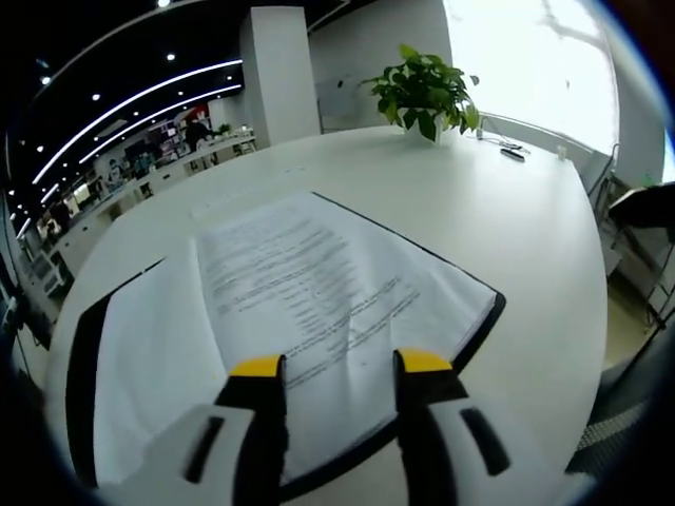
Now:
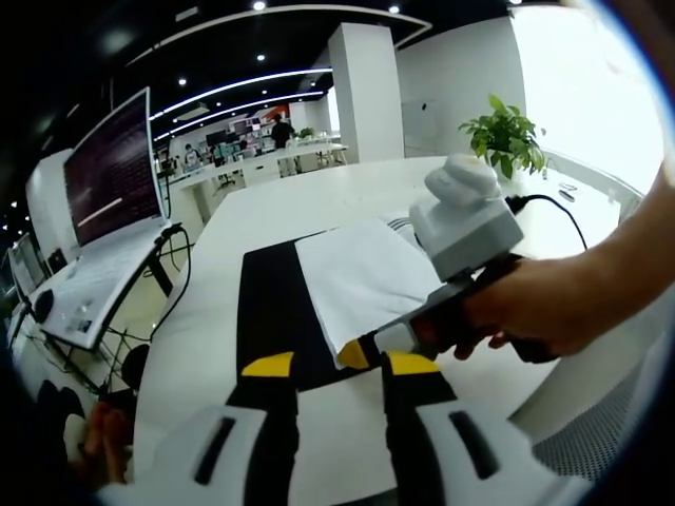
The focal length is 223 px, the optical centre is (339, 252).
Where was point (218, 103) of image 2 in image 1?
[136, 113]
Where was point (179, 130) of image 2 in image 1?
[102, 148]
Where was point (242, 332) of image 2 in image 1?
out of view
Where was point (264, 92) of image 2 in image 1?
[180, 93]
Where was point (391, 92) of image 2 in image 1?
[304, 73]
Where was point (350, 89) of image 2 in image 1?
[258, 77]
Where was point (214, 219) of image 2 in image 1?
[87, 261]
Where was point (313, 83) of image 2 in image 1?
[230, 77]
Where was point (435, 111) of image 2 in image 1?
[351, 87]
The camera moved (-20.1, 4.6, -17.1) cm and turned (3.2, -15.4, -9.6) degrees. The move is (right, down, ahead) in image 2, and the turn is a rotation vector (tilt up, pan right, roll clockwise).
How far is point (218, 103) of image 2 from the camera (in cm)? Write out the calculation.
Match in image 1: (136, 113)
Lens distortion: too large to triangulate
Depth by eye ≈ 473.2 cm
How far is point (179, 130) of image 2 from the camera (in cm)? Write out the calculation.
Match in image 1: (102, 148)
Lens distortion: too large to triangulate
Depth by eye ≈ 465.0 cm
